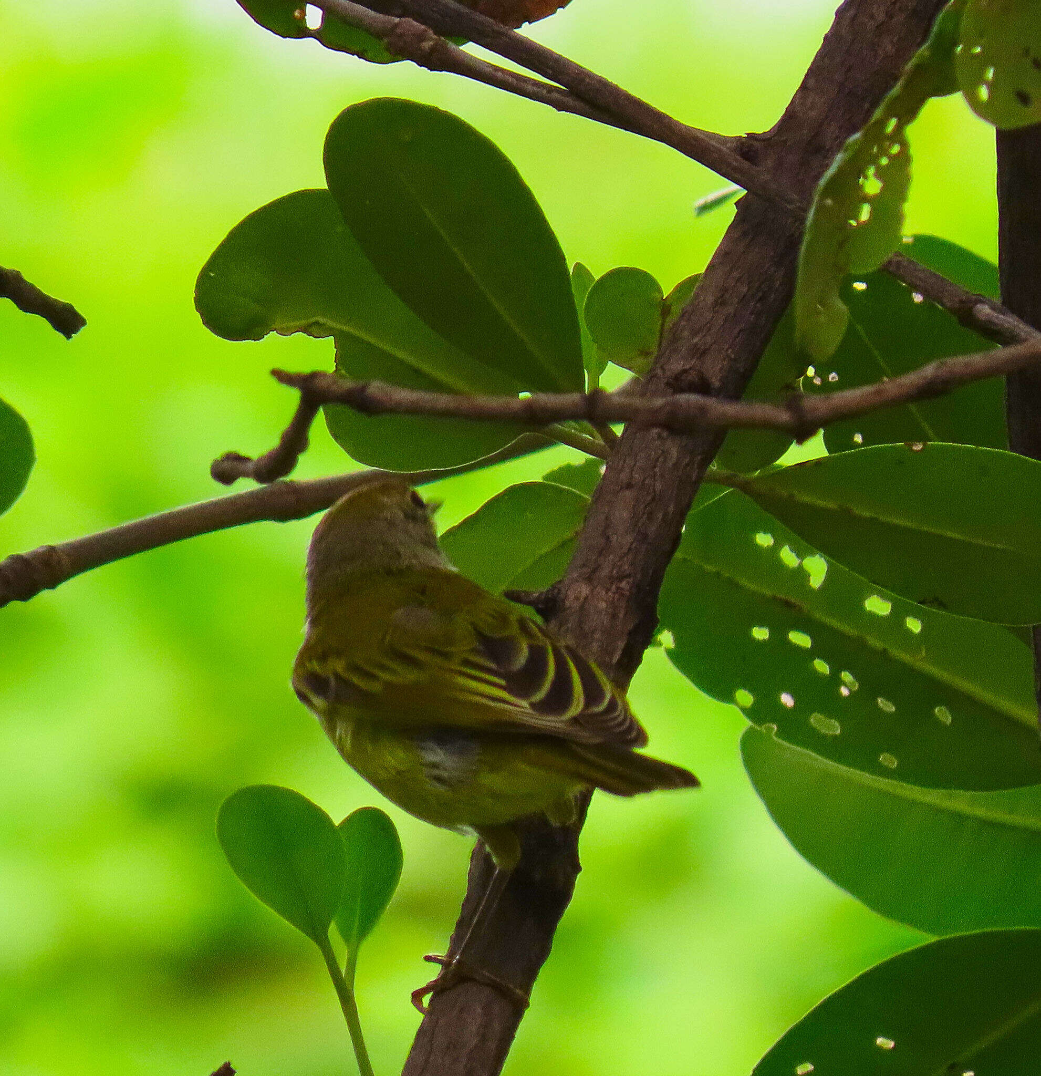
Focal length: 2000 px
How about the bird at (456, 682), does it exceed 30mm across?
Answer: yes
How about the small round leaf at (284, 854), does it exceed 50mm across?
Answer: no
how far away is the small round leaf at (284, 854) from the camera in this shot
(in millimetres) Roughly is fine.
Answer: 403mm or so.
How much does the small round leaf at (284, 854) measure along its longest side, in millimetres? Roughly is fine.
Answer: It measures roughly 33mm.
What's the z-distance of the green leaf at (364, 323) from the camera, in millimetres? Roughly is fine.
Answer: It's roughly 424mm from the lens.
